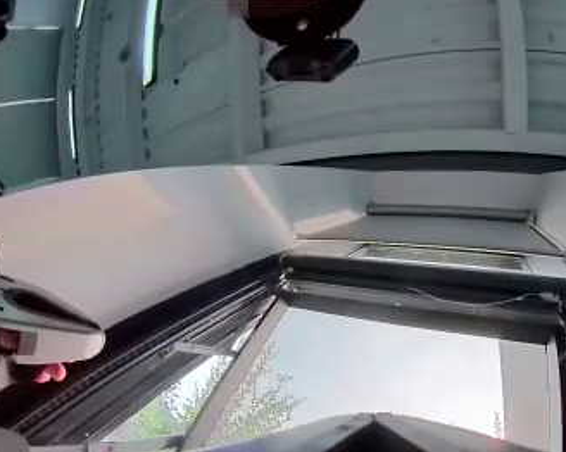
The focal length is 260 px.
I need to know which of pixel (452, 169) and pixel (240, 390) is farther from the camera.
Pixel (452, 169) is the more distant one.
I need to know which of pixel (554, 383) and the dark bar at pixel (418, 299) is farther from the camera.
The dark bar at pixel (418, 299) is the more distant one.
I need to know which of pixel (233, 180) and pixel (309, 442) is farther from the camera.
Pixel (233, 180) is the more distant one.
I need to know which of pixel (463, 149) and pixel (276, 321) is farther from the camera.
Pixel (463, 149) is the more distant one.
